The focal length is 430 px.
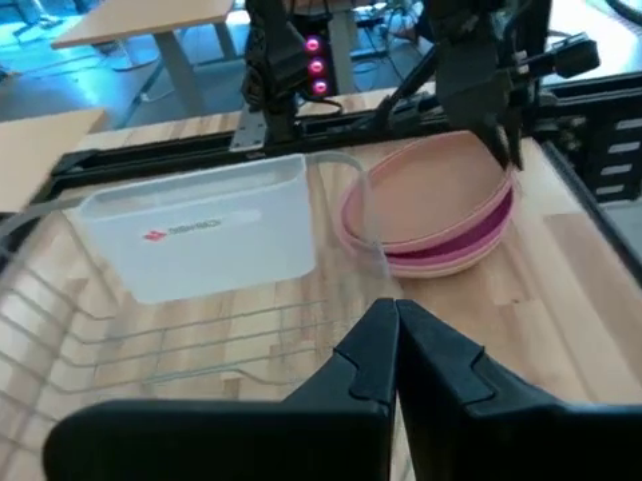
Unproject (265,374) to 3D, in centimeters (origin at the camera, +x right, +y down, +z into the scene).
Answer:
(-5.0, 12.4, 40.1)

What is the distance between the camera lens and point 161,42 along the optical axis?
2009mm

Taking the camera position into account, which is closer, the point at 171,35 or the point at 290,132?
the point at 290,132

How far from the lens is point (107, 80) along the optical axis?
3318 mm

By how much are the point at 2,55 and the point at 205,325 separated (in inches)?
191.44

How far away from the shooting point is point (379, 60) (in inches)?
104.86

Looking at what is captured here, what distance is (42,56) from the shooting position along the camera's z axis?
3.96 m

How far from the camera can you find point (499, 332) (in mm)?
384

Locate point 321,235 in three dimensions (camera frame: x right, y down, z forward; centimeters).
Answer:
(0.2, -0.6, 52.6)

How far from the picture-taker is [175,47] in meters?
2.03

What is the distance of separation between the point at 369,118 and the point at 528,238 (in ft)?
1.02

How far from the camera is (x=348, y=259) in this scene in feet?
1.60

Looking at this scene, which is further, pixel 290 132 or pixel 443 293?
pixel 290 132

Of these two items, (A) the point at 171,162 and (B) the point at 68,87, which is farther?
(B) the point at 68,87

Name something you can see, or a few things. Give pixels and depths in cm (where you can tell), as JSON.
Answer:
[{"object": "salmon-pink plate", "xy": [438, 181], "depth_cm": 48.2}, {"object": "tub", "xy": [211, 241]}]

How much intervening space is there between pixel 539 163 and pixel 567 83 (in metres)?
0.20

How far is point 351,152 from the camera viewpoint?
64.6 cm

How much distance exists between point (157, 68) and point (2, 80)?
1395 millimetres
